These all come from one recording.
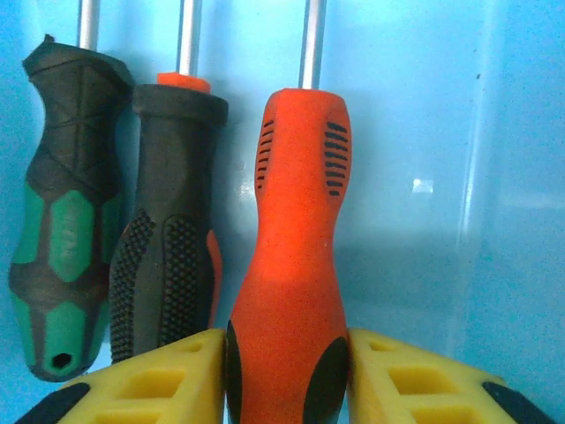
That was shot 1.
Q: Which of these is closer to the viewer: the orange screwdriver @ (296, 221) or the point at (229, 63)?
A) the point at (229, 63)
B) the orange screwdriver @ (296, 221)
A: B
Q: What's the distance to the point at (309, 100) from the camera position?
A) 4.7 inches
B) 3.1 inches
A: B
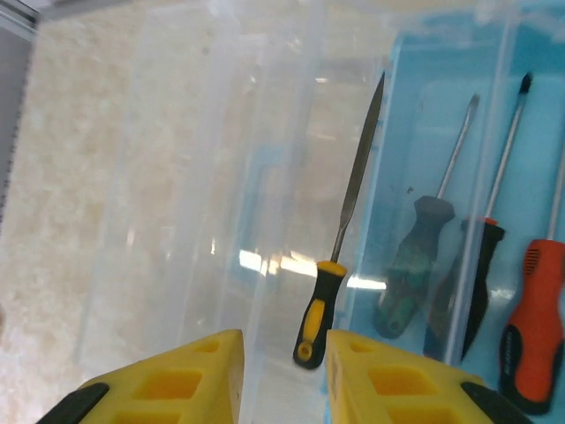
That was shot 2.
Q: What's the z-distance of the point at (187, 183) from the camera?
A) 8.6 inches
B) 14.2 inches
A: B
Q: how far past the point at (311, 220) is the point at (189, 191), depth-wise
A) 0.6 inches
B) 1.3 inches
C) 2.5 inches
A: C
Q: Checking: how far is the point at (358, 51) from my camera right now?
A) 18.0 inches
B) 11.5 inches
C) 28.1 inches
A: B
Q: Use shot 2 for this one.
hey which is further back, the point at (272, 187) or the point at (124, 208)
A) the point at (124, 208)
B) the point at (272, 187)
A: A
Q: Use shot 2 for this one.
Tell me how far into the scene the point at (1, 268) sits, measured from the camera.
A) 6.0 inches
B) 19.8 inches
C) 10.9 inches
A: B
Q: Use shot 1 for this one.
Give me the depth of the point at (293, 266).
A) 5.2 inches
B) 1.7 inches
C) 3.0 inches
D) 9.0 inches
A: C
